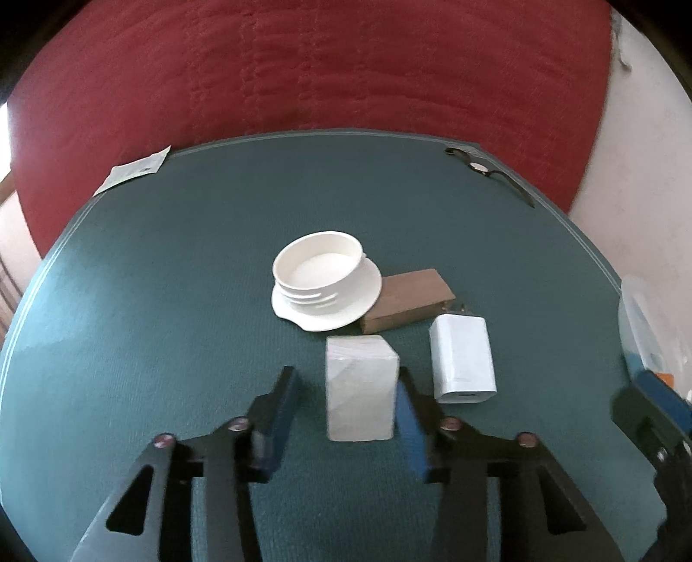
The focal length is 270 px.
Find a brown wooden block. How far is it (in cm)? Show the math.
Pixel: (416, 295)
Endpoints: (397, 274), (410, 322)
Size in pixels = √((410 − 397)² + (322 − 274)²) = 50 px
True size ≈ 3.0 cm
Depth = focal length × true size / size in pixels = 270 × 3.0 / 50 = 16.2 cm
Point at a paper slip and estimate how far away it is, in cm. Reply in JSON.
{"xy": [150, 164], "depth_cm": 31.1}
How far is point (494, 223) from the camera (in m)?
0.24
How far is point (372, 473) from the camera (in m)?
0.10
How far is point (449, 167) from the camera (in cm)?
33.3
